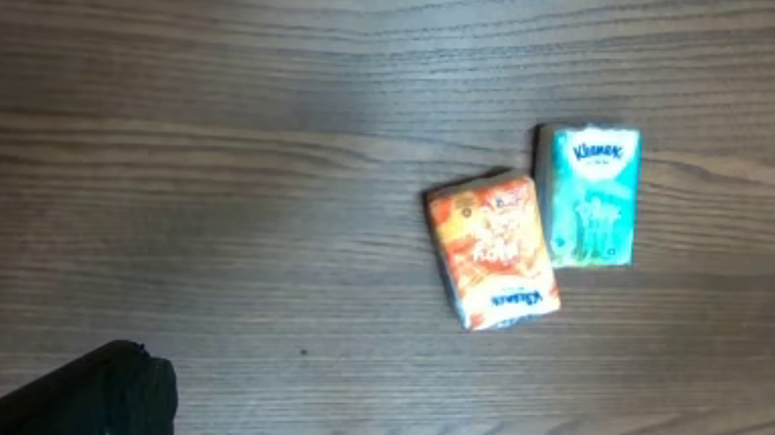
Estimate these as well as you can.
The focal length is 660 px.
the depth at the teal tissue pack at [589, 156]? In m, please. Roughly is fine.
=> 0.34 m.
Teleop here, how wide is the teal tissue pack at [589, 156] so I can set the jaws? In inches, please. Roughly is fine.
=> 2 in.
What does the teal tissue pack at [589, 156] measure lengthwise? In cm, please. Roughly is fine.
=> 7 cm.
